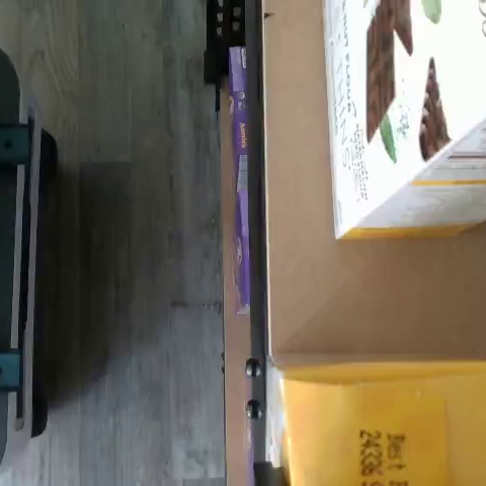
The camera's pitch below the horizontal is 80°.
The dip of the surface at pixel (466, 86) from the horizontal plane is 90°.
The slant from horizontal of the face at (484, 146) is 90°.
